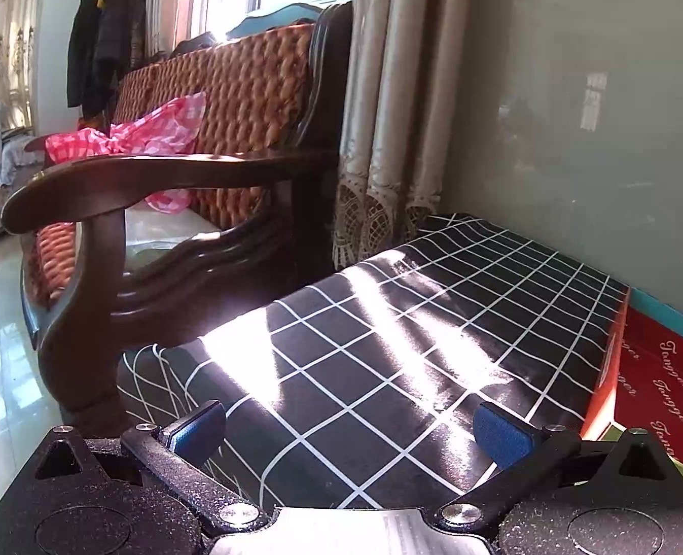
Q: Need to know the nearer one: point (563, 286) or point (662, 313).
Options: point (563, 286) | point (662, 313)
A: point (662, 313)
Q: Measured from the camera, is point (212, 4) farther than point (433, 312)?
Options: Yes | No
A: Yes
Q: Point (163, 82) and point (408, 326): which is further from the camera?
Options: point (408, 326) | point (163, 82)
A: point (163, 82)
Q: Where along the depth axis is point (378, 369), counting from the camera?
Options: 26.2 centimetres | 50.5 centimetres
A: 26.2 centimetres
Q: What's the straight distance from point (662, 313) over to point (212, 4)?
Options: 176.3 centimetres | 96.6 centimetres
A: 176.3 centimetres
